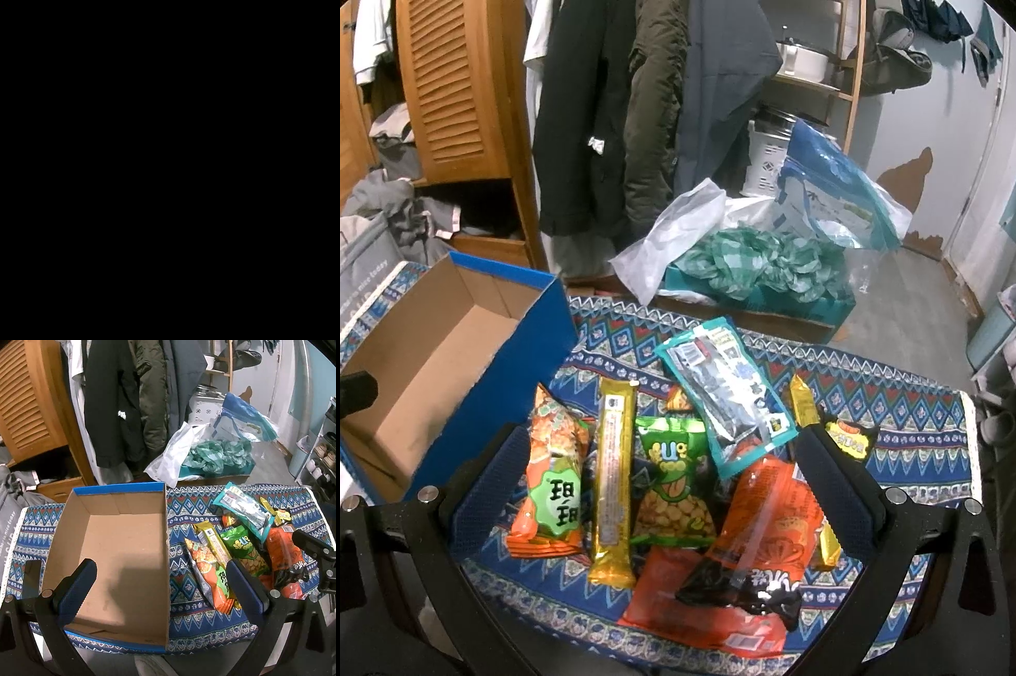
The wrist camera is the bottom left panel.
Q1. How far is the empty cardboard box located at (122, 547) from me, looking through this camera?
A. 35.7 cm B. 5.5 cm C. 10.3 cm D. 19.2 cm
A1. A. 35.7 cm

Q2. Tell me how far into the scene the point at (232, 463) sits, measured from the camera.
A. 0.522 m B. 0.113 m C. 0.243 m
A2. A. 0.522 m

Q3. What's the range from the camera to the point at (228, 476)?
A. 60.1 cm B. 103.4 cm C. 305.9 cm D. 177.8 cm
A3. A. 60.1 cm

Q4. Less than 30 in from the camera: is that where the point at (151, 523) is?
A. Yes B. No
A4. A. Yes

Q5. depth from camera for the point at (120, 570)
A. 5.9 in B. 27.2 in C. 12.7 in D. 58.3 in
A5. C. 12.7 in

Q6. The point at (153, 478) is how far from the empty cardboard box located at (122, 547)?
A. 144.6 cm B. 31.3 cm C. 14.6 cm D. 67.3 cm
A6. B. 31.3 cm

